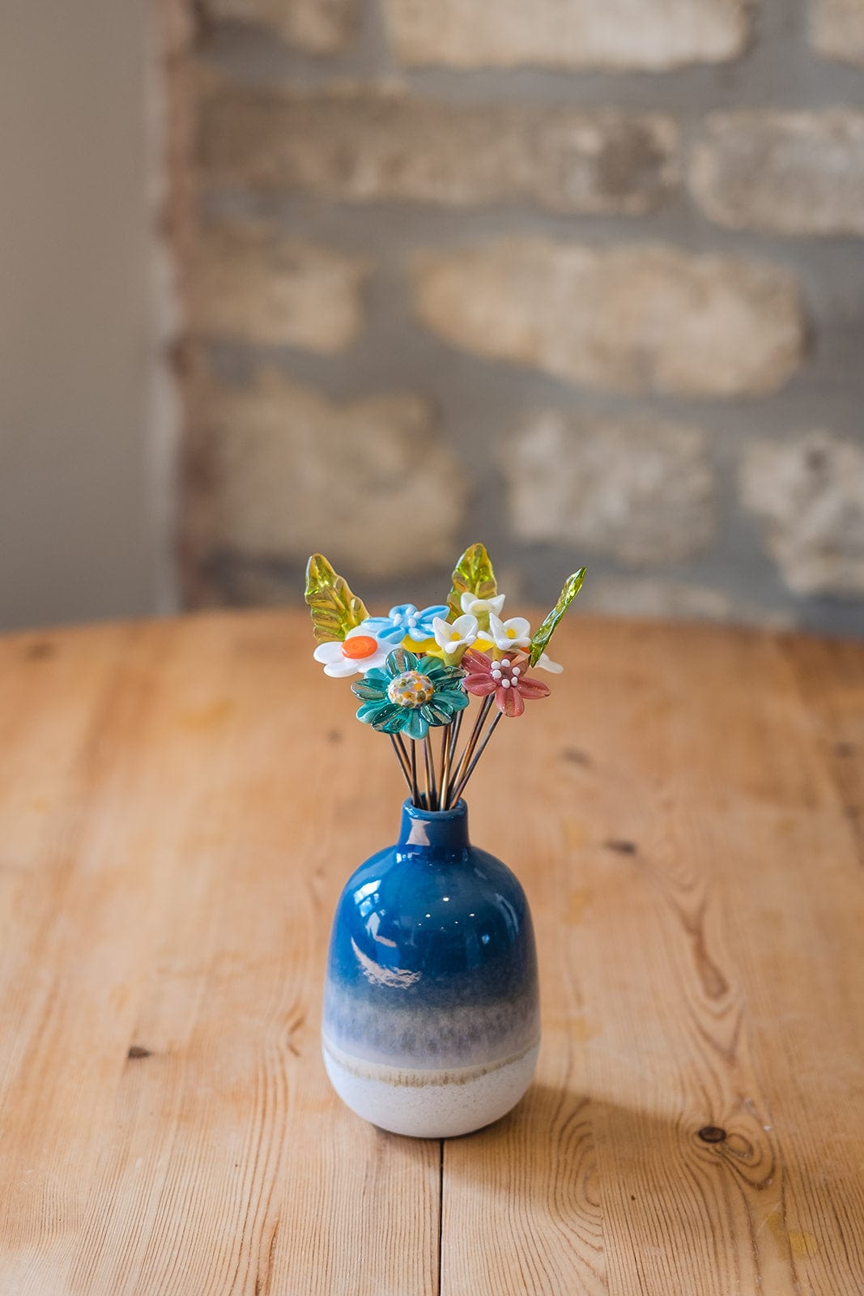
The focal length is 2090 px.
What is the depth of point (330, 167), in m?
1.51
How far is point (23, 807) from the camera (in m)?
1.00
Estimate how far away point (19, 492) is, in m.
1.62
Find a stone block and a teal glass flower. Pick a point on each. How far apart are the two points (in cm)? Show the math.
Stone block: pixel (436, 149), depth ≈ 148.3 cm
Teal glass flower: pixel (410, 693), depth ≈ 72.3 cm
Difference in the image plane ≈ 37.0 cm
Depth difference = 148.3 - 72.3 = 76.0 cm
Straight-line distance = sqrt(difference in the image plane^2 + depth difference^2) = sqrt(37.0^2 + 76.0^2) = 84.5 cm
